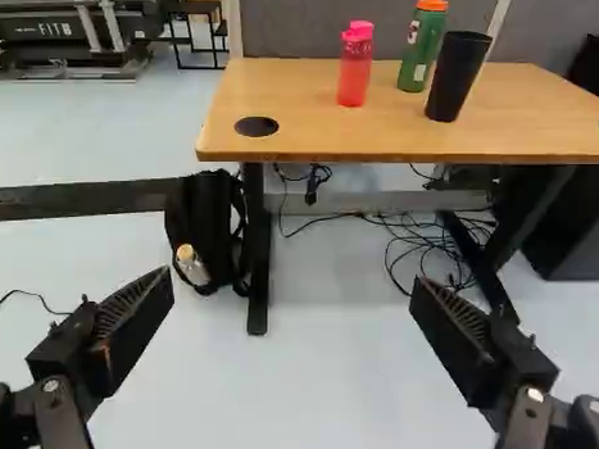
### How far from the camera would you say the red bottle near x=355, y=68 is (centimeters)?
66.3 cm.

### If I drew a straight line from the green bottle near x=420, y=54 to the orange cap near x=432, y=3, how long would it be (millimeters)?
107 mm.

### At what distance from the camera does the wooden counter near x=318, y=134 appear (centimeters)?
61.7 cm.

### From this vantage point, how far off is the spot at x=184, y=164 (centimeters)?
174.6 cm.

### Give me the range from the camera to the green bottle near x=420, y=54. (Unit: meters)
0.737 m.

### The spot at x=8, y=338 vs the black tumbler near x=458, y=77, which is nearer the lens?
The black tumbler near x=458, y=77.

